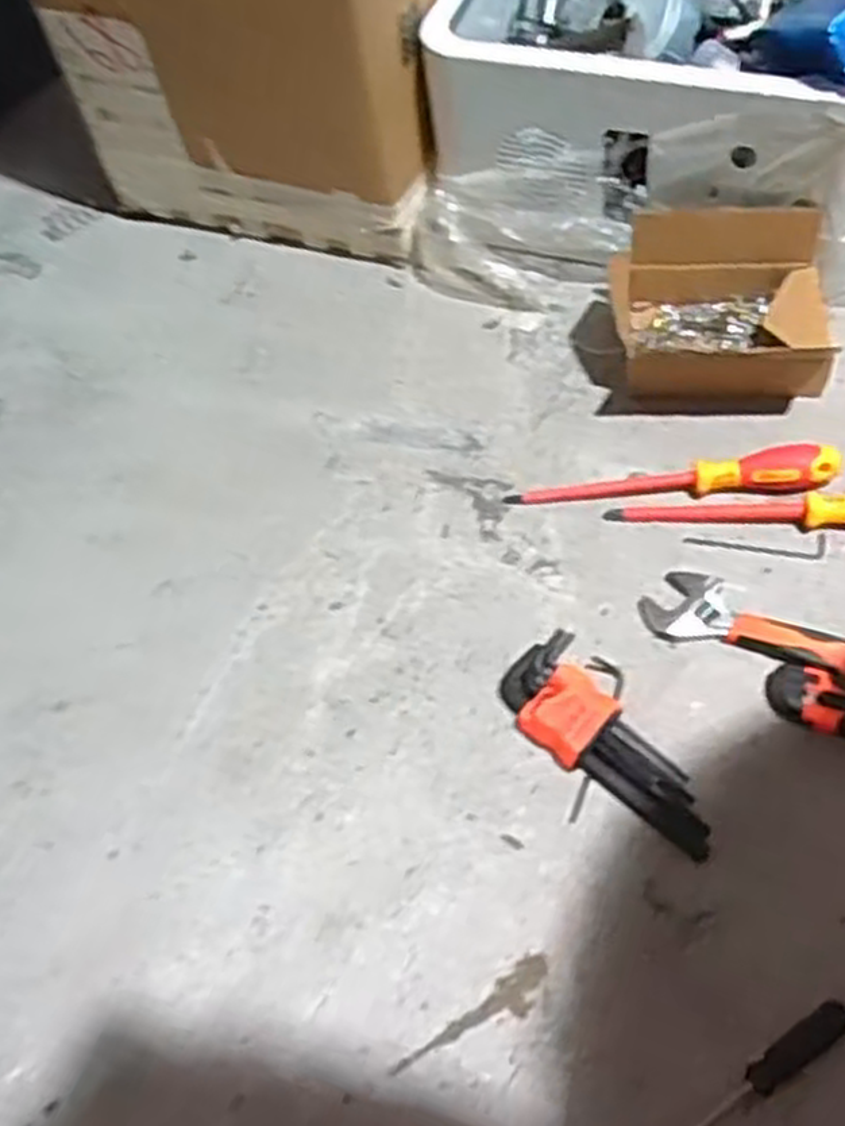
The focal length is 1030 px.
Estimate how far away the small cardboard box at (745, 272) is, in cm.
84.8
